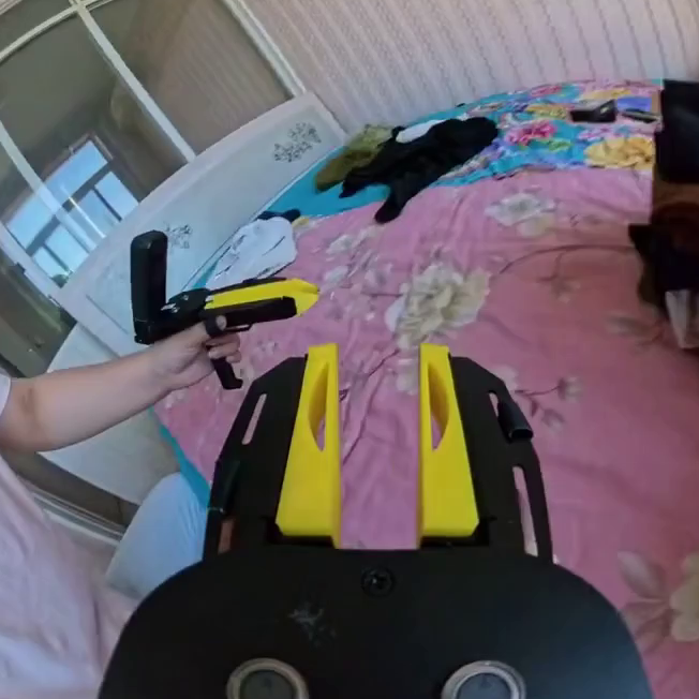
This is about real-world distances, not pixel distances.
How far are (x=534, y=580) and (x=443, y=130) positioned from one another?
1021mm

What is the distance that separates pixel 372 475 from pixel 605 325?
329 millimetres

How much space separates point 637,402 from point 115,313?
5.471 ft

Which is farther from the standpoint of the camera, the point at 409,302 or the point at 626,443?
the point at 409,302

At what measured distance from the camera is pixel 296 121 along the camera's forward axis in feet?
5.159

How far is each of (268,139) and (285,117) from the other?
0.230 meters

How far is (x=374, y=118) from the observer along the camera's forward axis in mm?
1614

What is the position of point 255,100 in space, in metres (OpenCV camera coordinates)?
(-0.717, -1.763, 1.681)

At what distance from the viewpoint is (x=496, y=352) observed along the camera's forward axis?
339 millimetres

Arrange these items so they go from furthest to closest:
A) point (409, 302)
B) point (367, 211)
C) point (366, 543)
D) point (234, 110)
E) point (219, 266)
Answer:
point (234, 110)
point (219, 266)
point (367, 211)
point (409, 302)
point (366, 543)

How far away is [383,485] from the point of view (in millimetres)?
319

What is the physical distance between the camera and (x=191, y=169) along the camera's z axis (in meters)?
1.265

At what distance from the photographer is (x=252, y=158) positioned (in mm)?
1447

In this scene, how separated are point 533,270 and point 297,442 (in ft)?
1.418

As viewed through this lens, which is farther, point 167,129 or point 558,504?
point 167,129

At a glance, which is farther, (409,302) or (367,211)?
(367,211)

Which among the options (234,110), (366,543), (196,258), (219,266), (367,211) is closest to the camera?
(366,543)

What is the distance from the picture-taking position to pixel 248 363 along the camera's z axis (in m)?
0.639

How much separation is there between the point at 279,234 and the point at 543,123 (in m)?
0.944

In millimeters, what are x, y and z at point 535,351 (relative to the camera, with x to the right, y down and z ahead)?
(215, 2, 309)

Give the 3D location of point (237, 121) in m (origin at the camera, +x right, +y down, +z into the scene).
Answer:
(-0.866, -1.657, 1.785)

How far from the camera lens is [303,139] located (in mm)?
1614

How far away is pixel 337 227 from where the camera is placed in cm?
85.5
